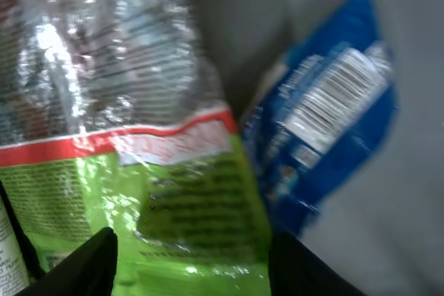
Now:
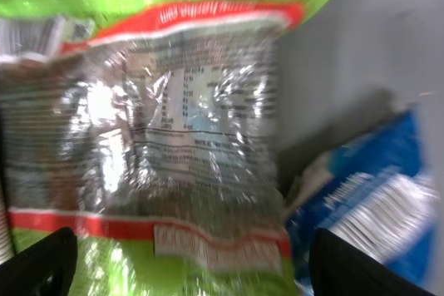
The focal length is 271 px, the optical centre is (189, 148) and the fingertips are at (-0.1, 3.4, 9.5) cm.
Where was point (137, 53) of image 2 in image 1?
out of view
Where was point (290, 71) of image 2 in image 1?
out of view
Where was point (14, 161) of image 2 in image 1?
out of view
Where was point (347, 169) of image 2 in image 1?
[300, 57]
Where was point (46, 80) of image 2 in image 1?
out of view
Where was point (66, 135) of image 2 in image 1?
[17, 57]
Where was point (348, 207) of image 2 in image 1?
[301, 92]
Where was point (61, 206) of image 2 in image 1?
[31, 135]
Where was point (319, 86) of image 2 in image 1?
out of view
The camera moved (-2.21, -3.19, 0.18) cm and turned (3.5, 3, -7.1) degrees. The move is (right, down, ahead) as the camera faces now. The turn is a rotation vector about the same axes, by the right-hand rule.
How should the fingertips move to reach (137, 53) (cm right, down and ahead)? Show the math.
In image 1: out of view, so can't triangulate
Estimated depth ~ 10.8 cm
Right of the camera = (x - centre x) * depth / focal length = (137 - 189) * 10.8 / 271 = -2.1 cm
Down from the camera = (y - centre y) * depth / focal length = (53 - 148) * 10.8 / 271 = -3.8 cm
From the fingertips = (right, down, depth) - fingertips = (-2.1, -3.8, 10.8) - (-0.1, 3.4, 9.5) = (-2.0, -7.2, 1.3) cm
Between the fingers? no
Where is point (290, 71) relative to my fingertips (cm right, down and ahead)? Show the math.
In image 1: out of view, so can't triangulate
Estimated depth ~ 12.9 cm
Right of the camera = (x - centre x) * depth / focal length = (290 - 189) * 12.9 / 271 = 4.8 cm
Down from the camera = (y - centre y) * depth / focal length = (71 - 148) * 12.9 / 271 = -3.7 cm
From the fingertips = (right, down, depth) - fingertips = (4.8, -3.7, 12.9) - (-0.1, 3.4, 9.5) = (4.9, -7.1, 3.4) cm
Between the fingers? no
